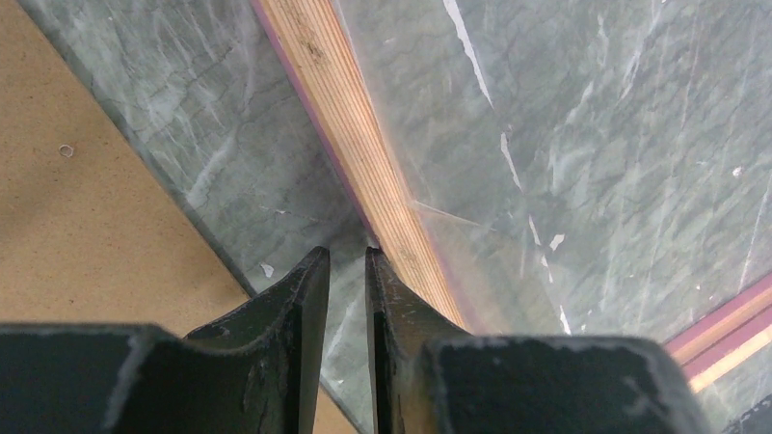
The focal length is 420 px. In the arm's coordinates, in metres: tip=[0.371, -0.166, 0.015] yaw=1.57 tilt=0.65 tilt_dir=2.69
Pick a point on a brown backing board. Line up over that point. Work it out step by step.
Brown backing board: at (81, 250)
Where the gripper would land: (341, 248)
Error right in the image ~ -0.081 m
Error up in the image ~ 0.012 m
Image right, in the arm's axes = (cos(yaw), sin(yaw)) = (cos(1.57), sin(1.57)) = (0.001, 1.000)
Image up, in the arm's axes = (-sin(yaw), cos(yaw)) = (-1.000, 0.001)
Move = error right * image right + error up * image up = -0.081 * (0.001, 1.000) + 0.012 * (-1.000, 0.001) = (-0.012, -0.081) m
New position = tip + move = (0.371, -0.166) + (-0.012, -0.081) = (0.359, -0.247) m
Length of the move = sqrt((-0.012)**2 + (-0.081)**2) = 0.082 m
Already lined up (within 0.02 m)? 0.082 >= 0.02, so no
